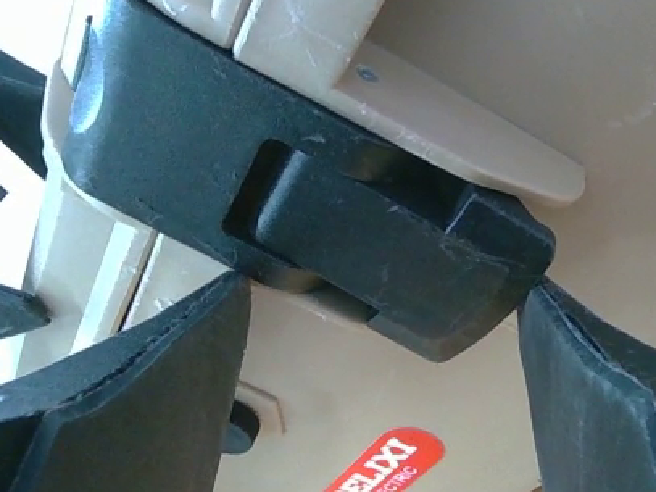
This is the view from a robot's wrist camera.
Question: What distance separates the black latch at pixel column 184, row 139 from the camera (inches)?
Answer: 4.7 in

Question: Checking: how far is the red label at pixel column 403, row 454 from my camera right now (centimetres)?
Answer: 22.1 cm

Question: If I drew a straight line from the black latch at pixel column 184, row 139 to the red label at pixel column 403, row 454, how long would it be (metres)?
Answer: 0.148 m

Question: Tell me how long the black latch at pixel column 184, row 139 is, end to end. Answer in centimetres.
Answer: 10.0 cm

